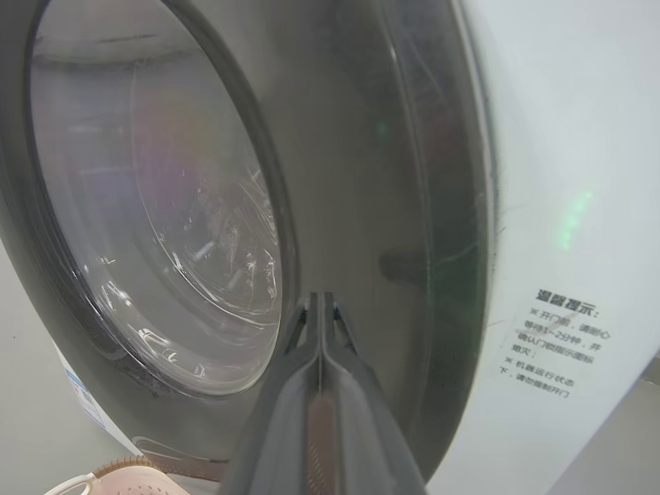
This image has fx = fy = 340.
Prompt: Need depth of point <616, 51> from the camera. Give it in cm. Number only.
Response: 13.3

Prompt: Is point <629, 232> less than 7 centimeters out from the lens?
Response: no

Prompt: In this image, is point <641, 327> over 30 centimeters away from the camera?
Response: no

Prompt: quick q: point <657, 97> under 20 centimeters from the cam?
Response: yes

Prompt: Distance of point <650, 84> from the lens in cm? Number only.
Response: 12.7

Prompt: Point <646, 32>: more than 7.7 centimeters from the lens or not?
Response: yes

Prompt: How far does point <645, 42> lie from the point of view of this shot in cm? Number only.
Response: 12.3

